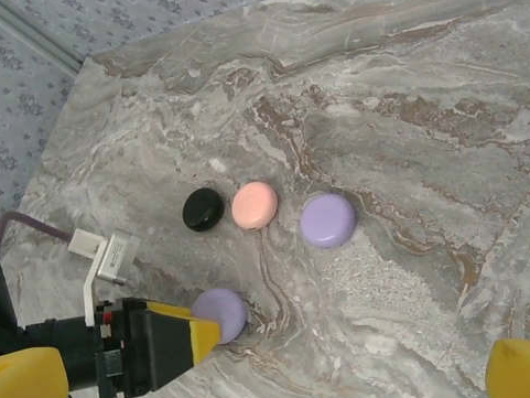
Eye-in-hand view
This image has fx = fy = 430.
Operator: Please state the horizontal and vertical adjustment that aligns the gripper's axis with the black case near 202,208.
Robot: left 0.076 m and down 0.136 m
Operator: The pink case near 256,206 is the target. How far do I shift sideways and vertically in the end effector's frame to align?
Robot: left 0.017 m and down 0.116 m
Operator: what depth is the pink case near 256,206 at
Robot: ~0.417 m
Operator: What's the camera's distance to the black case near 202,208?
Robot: ~0.456 m
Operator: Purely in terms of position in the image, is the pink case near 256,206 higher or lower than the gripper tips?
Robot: higher
